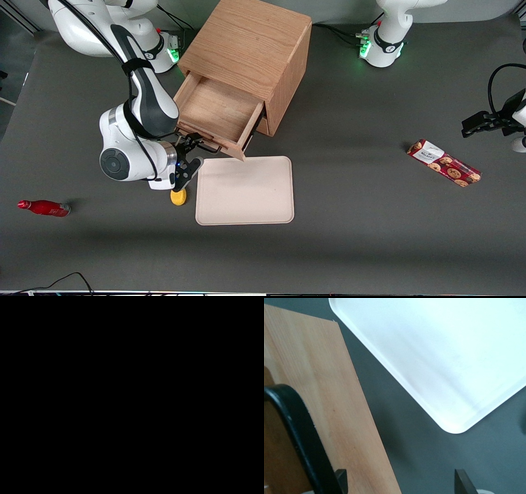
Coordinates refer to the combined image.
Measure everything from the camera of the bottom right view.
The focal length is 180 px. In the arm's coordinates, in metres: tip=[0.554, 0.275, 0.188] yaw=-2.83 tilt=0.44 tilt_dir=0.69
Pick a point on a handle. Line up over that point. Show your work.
Handle: pixel (300, 433)
Where the gripper would land: (450, 409)
Offset right in the picture: about -0.027 m
Offset up in the picture: about 0.056 m (measured parallel to the ground, though from here the point appears below the landing spot)
Picture right, in the arm's axes = (cos(yaw), sin(yaw)) = (cos(-2.83), sin(-2.83)) = (-0.952, -0.307)
Picture up, in the arm's axes = (-sin(yaw), cos(yaw)) = (0.307, -0.952)
Move = offset right * picture right + offset up * picture up = -0.027 * (-0.952, -0.307) + 0.056 * (0.307, -0.952) = (0.043, -0.045) m
Goal = tip + move = (0.554, 0.275) + (0.043, -0.045) = (0.597, 0.230) m
Distance to move = sqrt(0.043^2 + (-0.045)^2) = 0.062 m
Lined up to begin with (within 0.02 m)? 0.062 >= 0.02, so no
